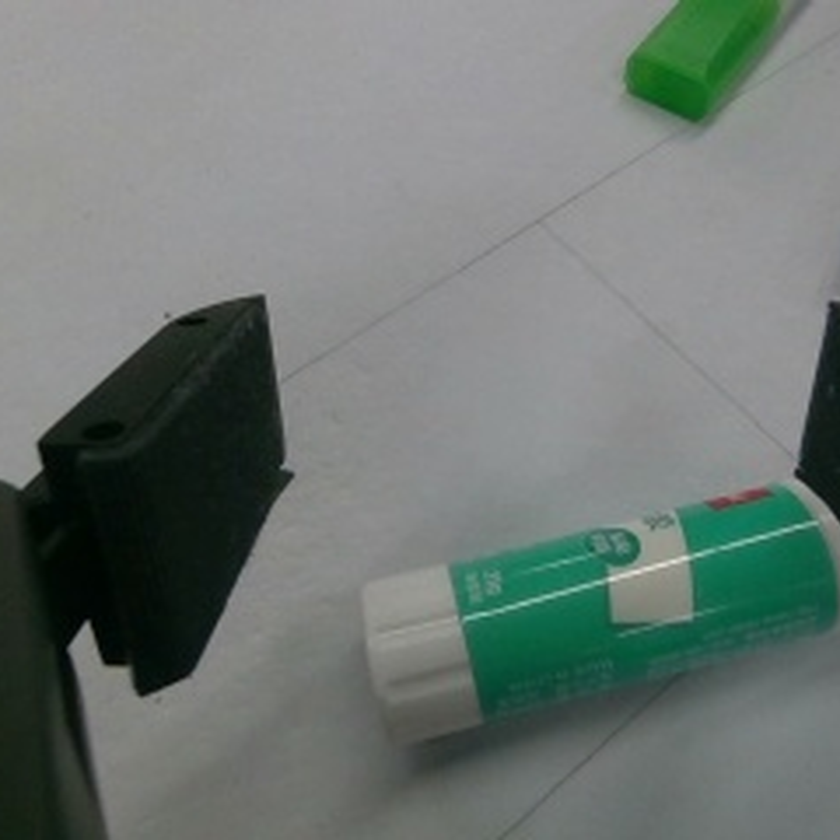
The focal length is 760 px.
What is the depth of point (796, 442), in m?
0.151
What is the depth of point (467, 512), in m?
0.145
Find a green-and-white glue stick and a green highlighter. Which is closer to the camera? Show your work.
Green-and-white glue stick: at (512, 631), depth ≈ 11.1 cm
Green highlighter: at (698, 54), depth ≈ 18.6 cm
Compare the depths: 11.1 < 18.6
Closer: green-and-white glue stick
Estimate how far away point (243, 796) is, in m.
0.123
